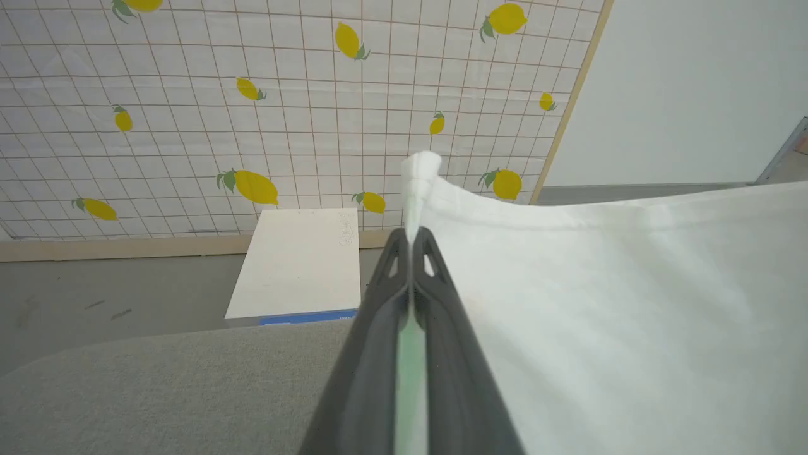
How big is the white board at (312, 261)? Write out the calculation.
Actual size ≈ 21.8 cm
Endpoints: (242, 265), (358, 259)
Size in the image = √((358 − 242)² + (265 − 259)²) = 116 px
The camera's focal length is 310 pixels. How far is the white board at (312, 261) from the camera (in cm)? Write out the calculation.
Distance = focal length × actual size / size in the image = 310 × 21.8 / 116 = 58.3 cm
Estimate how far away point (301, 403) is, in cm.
21.6
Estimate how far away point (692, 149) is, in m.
1.029
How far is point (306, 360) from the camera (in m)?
0.244
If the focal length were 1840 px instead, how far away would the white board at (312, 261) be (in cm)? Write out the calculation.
Distance = focal length × actual size / size in the image = 1840 × 21.8 / 116 = 345.8 cm
